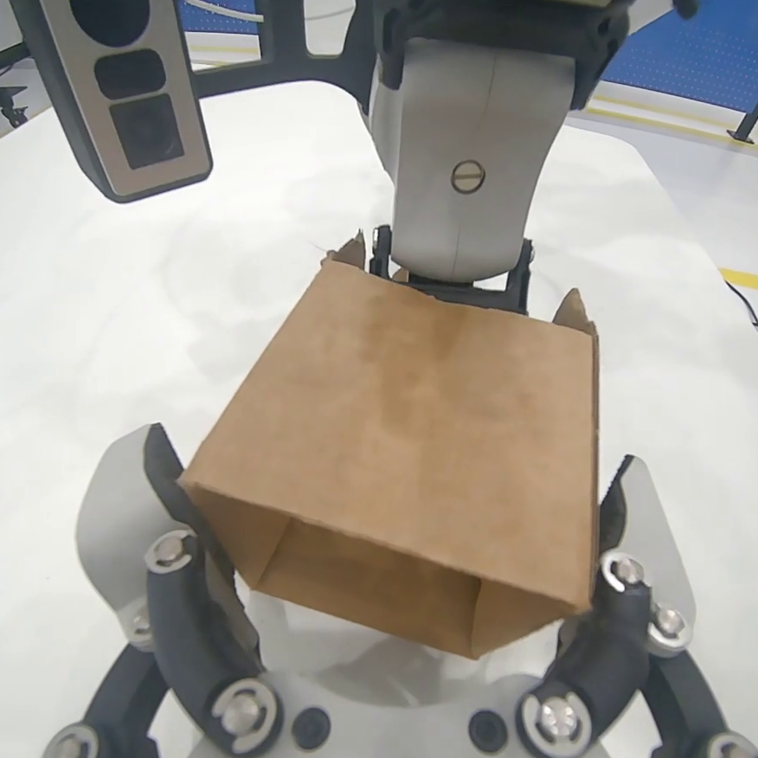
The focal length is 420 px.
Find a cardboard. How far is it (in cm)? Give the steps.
Pixel: (397, 470)
Edges: (233, 399), (595, 493)
Apparent size = sqrt((595 - 233)^2 + (493 - 399)^2) = 374 px
Actual size: about 7.9 cm
Depth = focal length * actual size / apparent size = 420 * 7.9 / 374 = 8.9 cm
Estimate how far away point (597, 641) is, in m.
0.07
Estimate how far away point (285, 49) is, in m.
0.13
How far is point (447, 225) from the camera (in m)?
0.12
